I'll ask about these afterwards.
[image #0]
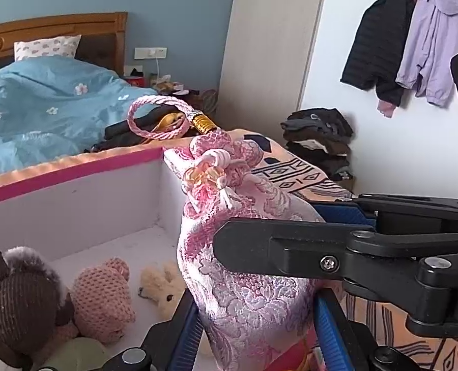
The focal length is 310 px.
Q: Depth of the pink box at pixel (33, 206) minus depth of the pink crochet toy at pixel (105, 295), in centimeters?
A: 5.1 cm
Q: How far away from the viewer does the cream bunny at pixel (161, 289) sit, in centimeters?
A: 27.2 cm
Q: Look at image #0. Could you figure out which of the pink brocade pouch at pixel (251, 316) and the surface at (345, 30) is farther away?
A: the surface at (345, 30)
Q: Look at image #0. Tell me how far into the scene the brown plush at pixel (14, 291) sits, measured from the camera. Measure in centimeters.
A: 15.1 cm
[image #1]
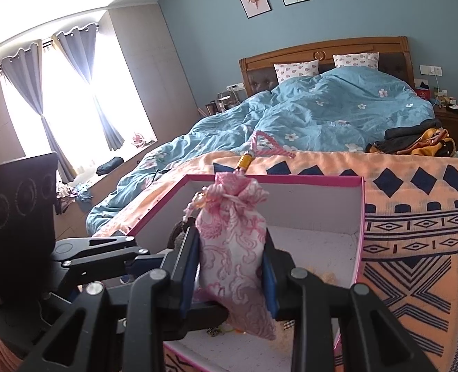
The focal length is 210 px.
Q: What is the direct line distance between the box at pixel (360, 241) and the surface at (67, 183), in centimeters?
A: 258.7 cm
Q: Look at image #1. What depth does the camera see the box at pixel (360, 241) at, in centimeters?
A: 16.2 cm
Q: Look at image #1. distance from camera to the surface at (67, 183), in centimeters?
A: 187.9 cm
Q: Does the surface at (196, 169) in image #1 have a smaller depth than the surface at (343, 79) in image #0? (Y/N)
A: Y
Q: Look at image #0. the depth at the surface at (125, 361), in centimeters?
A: 7.1 cm
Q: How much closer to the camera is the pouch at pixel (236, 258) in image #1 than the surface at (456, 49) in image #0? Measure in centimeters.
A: 93.5 cm
